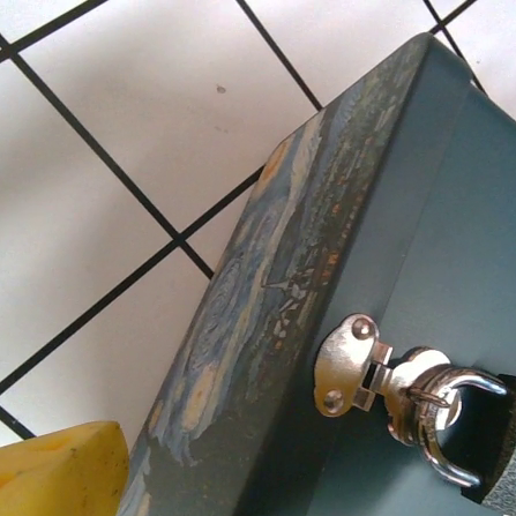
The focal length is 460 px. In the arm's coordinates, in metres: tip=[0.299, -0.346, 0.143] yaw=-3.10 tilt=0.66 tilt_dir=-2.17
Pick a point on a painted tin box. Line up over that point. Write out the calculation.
Painted tin box: pixel (496, 231)
Going straight down, the gripper lands at: (323, 443)
Error right in the picture ~ 0.049 m
Error up in the picture ~ 0.048 m
Picture right, in the arm's axes = (cos(yaw), sin(yaw)) = (cos(-3.10), sin(-3.10)) = (-0.999, -0.042)
Picture up, in the arm's axes = (-sin(yaw), cos(yaw)) = (0.042, -0.999)
Move = error right * picture right + error up * picture up = 0.049 * (-0.999, -0.042) + 0.048 * (0.042, -0.999) = (-0.047, -0.050) m
New position = tip + move = (0.299, -0.346) + (-0.047, -0.050) = (0.252, -0.396) m
Distance to move = sqrt((-0.047)**2 + (-0.050)**2) = 0.069 m
Lined up already (within 0.02 m)? 0.069 >= 0.02, so no
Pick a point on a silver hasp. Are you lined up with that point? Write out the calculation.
Silver hasp: pixel (350, 364)
Going straight down, the gripper lands at: (323, 443)
Error right in the picture ~ 0.005 m
Error up in the picture ~ 0.017 m
Picture right, in the arm's axes = (cos(yaw), sin(yaw)) = (cos(-3.10), sin(-3.10)) = (-0.999, -0.042)
Picture up, in the arm's axes = (-sin(yaw), cos(yaw)) = (0.042, -0.999)
Move = error right * picture right + error up * picture up = 0.005 * (-0.999, -0.042) + 0.017 * (0.042, -0.999) = (-0.004, -0.017) m
New position = tip + move = (0.299, -0.346) + (-0.004, -0.017) = (0.295, -0.363) m
Distance to move = sqrt((-0.004)**2 + (-0.017)**2) = 0.017 m
Lined up (within 0.02 m)? 0.017 < 0.02, so yes
